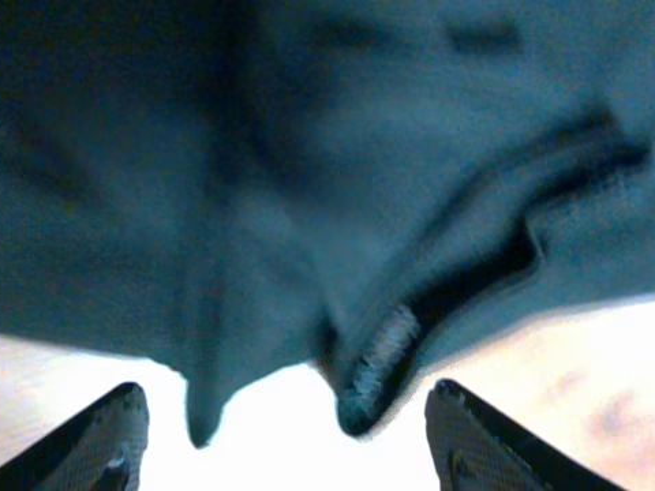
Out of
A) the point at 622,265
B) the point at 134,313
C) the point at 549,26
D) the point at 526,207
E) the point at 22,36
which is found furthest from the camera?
the point at 622,265

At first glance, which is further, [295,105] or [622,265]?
[622,265]

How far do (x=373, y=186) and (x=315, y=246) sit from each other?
0.031 m

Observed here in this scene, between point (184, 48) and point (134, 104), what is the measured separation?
0.023m

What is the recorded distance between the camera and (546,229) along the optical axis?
0.205 meters

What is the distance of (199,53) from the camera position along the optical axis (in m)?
0.135

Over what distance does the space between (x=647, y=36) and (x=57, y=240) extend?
24.3 centimetres

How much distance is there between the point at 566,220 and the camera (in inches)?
8.18

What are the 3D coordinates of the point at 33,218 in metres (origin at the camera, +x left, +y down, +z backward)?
(0.092, -0.008, -0.130)

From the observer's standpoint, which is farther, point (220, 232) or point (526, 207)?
point (526, 207)

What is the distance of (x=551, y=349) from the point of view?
23.3 cm

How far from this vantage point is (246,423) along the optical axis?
18.0 centimetres

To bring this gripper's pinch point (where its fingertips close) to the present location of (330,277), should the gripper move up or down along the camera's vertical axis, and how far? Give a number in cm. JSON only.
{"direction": "up", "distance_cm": 2.1}

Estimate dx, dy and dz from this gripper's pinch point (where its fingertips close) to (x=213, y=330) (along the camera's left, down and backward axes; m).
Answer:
(0.033, -0.002, -0.066)

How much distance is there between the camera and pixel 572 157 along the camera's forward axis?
200 mm

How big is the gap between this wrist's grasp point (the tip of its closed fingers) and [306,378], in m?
0.092

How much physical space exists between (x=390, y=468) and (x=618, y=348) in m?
0.141

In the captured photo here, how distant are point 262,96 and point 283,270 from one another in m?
0.062

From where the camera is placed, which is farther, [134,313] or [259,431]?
[259,431]

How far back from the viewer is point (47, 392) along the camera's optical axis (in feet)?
0.482

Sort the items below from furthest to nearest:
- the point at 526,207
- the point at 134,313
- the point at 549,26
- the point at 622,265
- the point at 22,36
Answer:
1. the point at 622,265
2. the point at 526,207
3. the point at 549,26
4. the point at 134,313
5. the point at 22,36

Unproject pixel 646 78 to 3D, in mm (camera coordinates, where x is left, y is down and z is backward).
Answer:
(-137, -72, -202)

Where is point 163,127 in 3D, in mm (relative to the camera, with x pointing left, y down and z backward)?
(52, -38, -137)

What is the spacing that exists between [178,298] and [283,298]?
39 mm

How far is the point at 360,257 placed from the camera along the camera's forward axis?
0.568 ft

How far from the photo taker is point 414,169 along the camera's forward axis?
0.172 m

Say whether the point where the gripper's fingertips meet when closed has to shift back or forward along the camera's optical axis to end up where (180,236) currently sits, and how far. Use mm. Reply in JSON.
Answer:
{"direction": "forward", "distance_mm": 54}
